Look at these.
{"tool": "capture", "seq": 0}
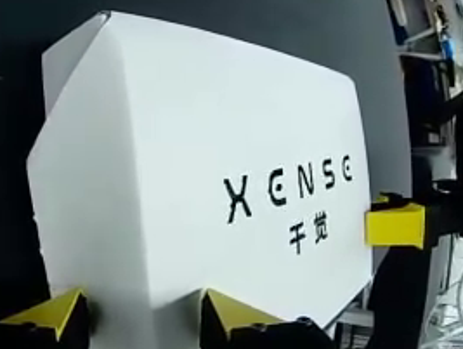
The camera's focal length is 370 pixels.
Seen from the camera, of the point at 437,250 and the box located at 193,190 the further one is the point at 437,250.
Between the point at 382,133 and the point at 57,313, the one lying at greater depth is the point at 382,133.
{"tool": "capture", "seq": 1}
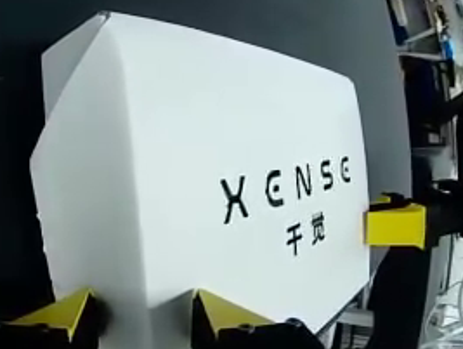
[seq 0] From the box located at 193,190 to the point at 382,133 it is 415 mm.
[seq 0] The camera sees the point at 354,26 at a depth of 407 mm.
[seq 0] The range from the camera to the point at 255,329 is 85 mm.
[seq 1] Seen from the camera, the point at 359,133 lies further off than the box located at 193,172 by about 143 mm.
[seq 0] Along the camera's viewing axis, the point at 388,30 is 595 mm out.
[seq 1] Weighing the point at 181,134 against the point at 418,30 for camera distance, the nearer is the point at 181,134.
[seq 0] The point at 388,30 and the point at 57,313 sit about 682 mm from each other.
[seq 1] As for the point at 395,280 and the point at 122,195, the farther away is the point at 395,280.
